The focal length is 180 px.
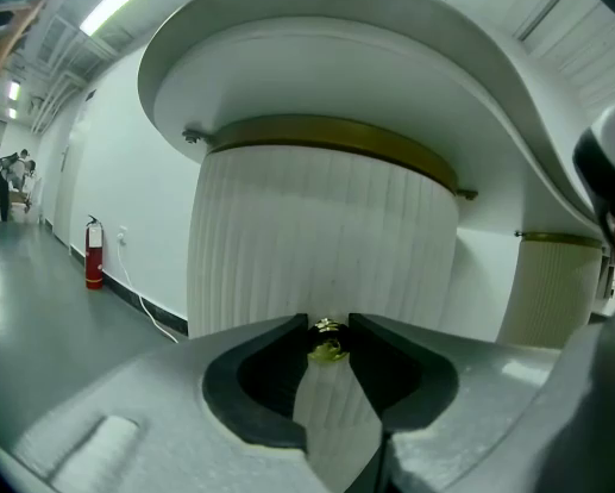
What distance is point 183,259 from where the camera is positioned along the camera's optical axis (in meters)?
0.808

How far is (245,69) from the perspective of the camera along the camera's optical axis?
8.7 centimetres

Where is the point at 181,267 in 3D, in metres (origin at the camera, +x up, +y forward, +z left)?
(-0.111, 0.816, 0.621)

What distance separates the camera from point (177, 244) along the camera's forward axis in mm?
810

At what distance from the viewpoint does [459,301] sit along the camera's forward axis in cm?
62.8

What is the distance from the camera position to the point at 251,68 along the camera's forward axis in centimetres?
8.6

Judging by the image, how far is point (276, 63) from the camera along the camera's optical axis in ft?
0.263

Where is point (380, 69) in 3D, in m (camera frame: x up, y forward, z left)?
(0.102, 0.069, -0.039)

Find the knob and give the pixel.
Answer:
[327, 341]

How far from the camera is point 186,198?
2.557 feet

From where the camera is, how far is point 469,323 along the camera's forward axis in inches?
24.43

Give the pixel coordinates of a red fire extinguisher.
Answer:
[94,268]
